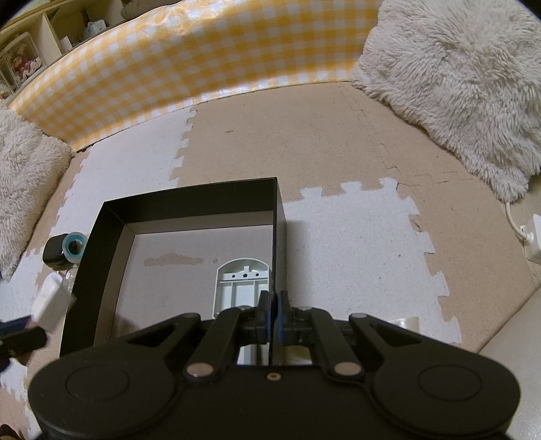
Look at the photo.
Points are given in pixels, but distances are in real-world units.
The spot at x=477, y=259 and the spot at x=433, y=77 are 0.235 meters apart.
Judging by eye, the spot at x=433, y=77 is 0.234 meters from the camera.
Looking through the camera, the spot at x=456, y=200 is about 0.248 meters away.
